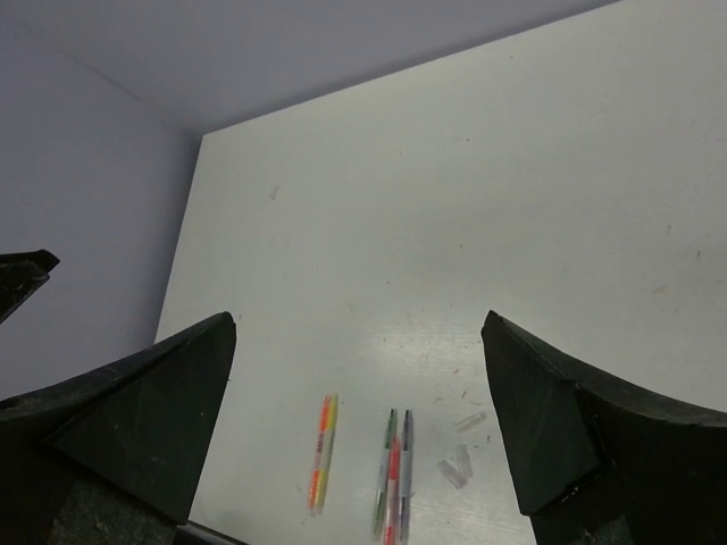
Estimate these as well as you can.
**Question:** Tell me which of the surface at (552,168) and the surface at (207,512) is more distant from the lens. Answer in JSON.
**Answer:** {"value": "surface at (207,512)"}

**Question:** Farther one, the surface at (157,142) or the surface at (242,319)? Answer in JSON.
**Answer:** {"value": "surface at (157,142)"}

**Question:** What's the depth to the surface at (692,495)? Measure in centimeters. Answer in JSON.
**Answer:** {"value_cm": 5.6}

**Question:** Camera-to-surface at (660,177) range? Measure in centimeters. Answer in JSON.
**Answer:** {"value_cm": 45.3}

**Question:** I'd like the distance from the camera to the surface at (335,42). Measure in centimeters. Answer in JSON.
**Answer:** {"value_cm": 66.3}

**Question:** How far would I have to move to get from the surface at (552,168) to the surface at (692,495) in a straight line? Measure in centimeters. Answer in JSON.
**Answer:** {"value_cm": 51.2}

